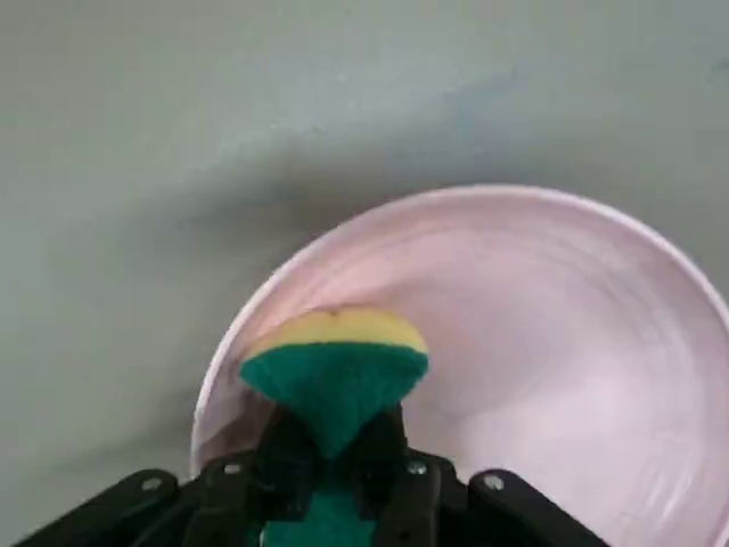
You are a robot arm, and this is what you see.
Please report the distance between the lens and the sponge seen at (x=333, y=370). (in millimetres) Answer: The sponge seen at (x=333, y=370) sits about 131 mm away.
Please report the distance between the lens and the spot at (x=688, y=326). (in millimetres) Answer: The spot at (x=688, y=326) sits about 151 mm away.
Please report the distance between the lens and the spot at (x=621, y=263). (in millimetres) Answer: The spot at (x=621, y=263) sits about 149 mm away.
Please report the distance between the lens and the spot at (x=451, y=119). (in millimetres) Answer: The spot at (x=451, y=119) sits about 152 mm away.
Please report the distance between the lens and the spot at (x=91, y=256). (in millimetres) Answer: The spot at (x=91, y=256) sits about 159 mm away.
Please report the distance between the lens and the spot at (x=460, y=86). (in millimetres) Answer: The spot at (x=460, y=86) sits about 149 mm away.
